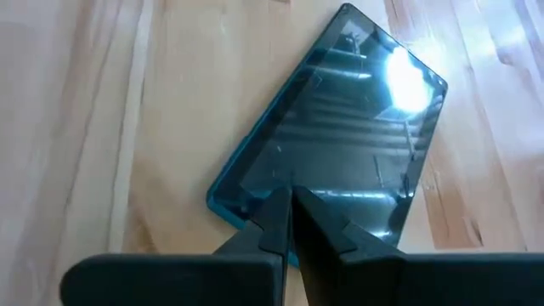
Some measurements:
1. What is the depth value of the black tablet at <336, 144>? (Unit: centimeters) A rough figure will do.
~18 centimeters
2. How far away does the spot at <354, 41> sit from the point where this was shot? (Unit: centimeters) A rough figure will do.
~21 centimeters
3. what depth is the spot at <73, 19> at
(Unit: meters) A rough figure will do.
~0.15 meters
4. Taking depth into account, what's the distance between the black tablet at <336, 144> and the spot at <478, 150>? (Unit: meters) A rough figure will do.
~0.14 meters
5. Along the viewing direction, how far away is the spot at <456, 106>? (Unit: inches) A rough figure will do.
~9 inches
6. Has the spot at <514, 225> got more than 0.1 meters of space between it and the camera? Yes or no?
yes
